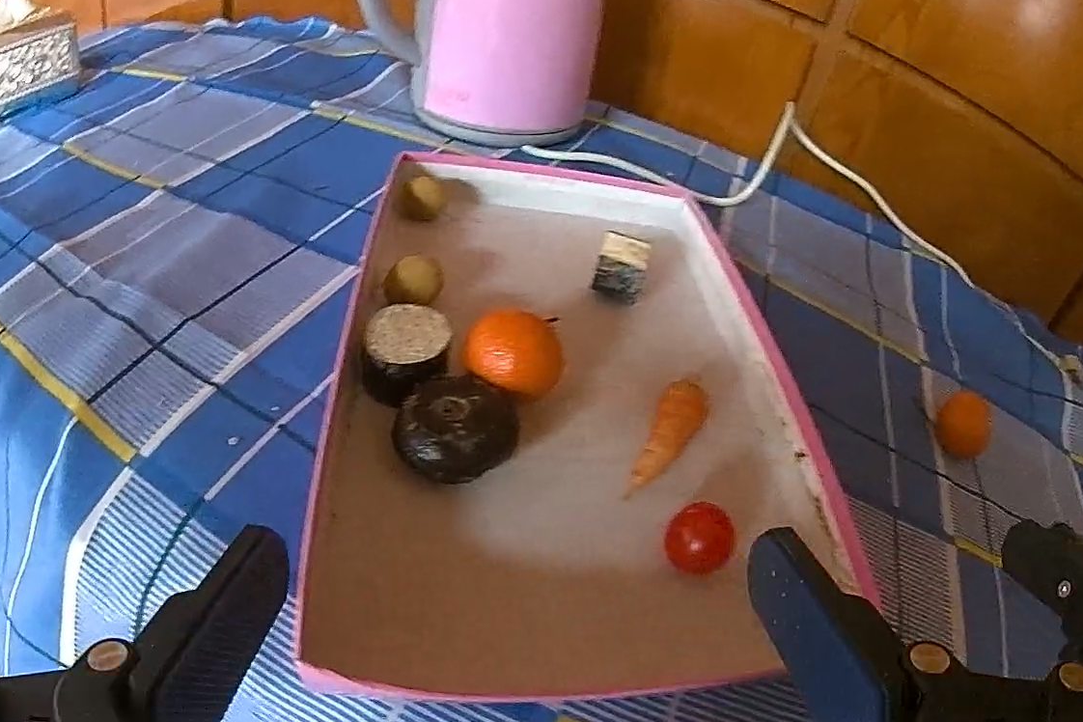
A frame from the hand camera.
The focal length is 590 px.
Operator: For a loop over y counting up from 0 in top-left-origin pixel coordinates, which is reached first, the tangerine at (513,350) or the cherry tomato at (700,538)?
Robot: the tangerine
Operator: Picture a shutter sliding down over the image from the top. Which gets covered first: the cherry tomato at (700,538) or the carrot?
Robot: the carrot
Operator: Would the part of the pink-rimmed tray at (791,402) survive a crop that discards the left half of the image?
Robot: yes
